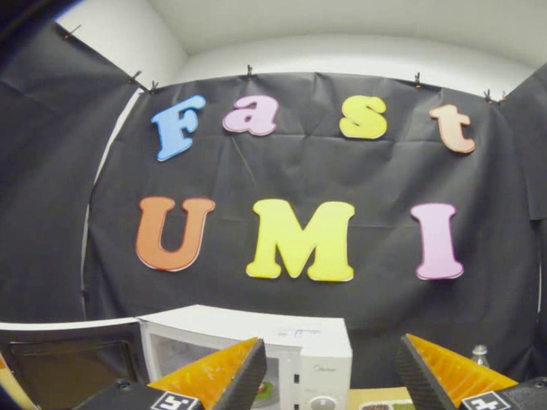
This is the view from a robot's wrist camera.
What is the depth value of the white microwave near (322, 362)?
Its depth is about 316 mm.

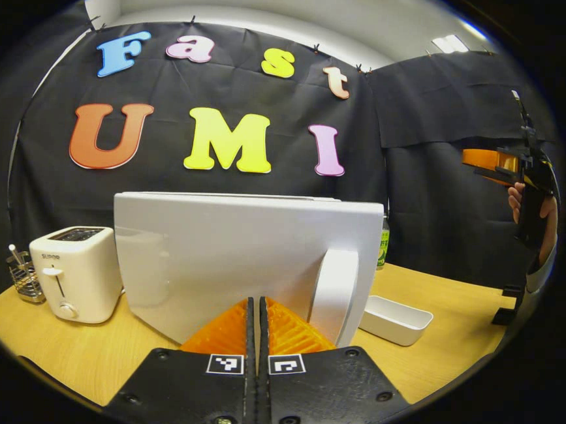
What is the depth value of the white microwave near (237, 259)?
Its depth is about 151 mm.

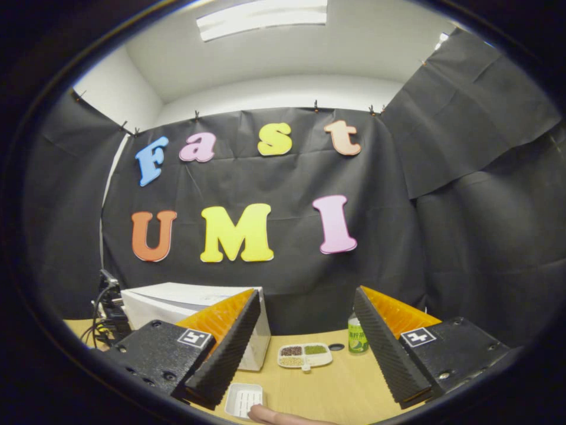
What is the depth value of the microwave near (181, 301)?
Its depth is about 398 mm.

